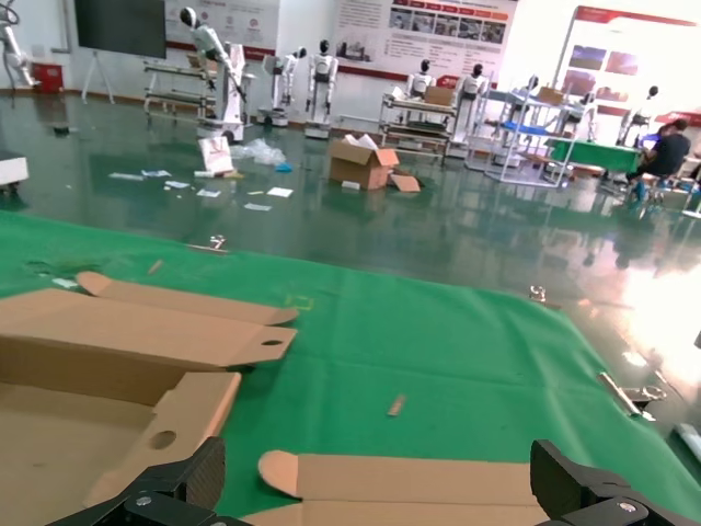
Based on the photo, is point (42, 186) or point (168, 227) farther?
point (42, 186)

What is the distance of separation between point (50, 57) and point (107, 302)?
6510mm

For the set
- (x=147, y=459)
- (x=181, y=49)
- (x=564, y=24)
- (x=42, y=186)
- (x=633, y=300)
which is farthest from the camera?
(x=181, y=49)

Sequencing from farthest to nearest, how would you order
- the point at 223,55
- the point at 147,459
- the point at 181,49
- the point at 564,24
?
1. the point at 181,49
2. the point at 564,24
3. the point at 223,55
4. the point at 147,459

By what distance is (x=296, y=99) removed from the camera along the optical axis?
19.108 ft

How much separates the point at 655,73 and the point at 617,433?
6228 millimetres

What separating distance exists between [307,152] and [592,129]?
349.5 centimetres

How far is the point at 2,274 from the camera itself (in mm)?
584

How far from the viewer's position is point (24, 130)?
4.205 meters

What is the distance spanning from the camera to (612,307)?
8.709 ft

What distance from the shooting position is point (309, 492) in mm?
345

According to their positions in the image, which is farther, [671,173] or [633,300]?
[671,173]

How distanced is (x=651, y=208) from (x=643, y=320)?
3041mm

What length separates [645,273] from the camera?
329.5cm

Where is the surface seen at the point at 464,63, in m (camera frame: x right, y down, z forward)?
(1.458, -2.639, 5.548)

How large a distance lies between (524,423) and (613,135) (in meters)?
6.067

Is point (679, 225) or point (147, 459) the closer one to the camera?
point (147, 459)

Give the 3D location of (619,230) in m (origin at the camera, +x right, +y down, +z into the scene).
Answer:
(2.553, -0.337, 4.075)

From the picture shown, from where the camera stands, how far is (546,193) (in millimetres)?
4808

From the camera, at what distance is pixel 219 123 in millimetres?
4848

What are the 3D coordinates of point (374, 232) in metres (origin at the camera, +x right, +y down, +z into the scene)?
(0.160, -0.249, 3.250)

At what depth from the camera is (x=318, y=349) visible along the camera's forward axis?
0.534 meters

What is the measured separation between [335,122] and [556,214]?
126.03 inches
